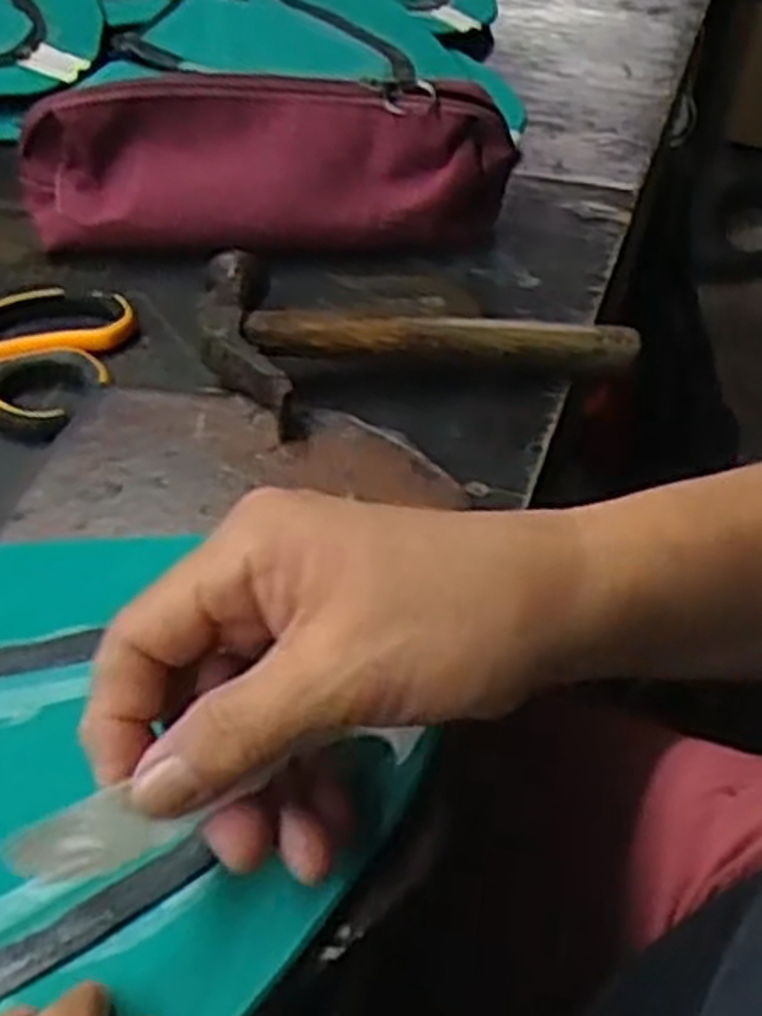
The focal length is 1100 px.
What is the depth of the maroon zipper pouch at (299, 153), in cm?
52.6
